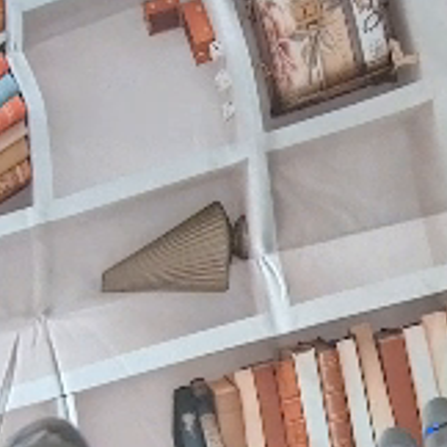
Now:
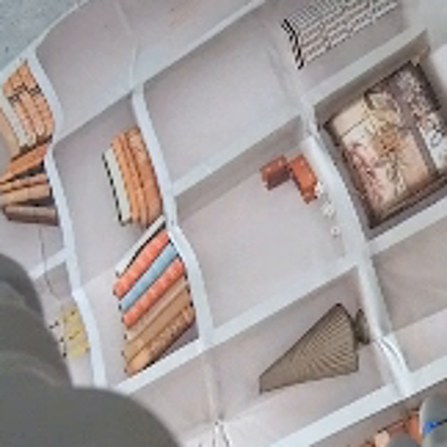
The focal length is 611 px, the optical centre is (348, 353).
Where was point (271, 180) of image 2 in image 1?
[155, 22]
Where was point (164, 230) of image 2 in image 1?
[2, 53]
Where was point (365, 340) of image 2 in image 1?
[242, 255]
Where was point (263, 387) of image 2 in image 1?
[106, 287]
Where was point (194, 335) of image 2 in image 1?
[27, 201]
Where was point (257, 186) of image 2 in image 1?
[136, 25]
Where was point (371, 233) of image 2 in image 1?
[271, 122]
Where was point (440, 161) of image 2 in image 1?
[370, 52]
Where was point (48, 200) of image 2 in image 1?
out of view
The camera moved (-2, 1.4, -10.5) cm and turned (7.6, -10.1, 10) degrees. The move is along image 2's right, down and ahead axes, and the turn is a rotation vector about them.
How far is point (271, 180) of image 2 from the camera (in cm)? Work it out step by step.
Match in image 1: (155, 22)
Lens distortion: small, but non-square pixels can throw off triangulation
Depth by eye ≈ 69.3 cm
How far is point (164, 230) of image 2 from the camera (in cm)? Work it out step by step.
Match in image 1: (2, 53)
Lens distortion: small, but non-square pixels can throw off triangulation
Depth by eye ≈ 74.4 cm
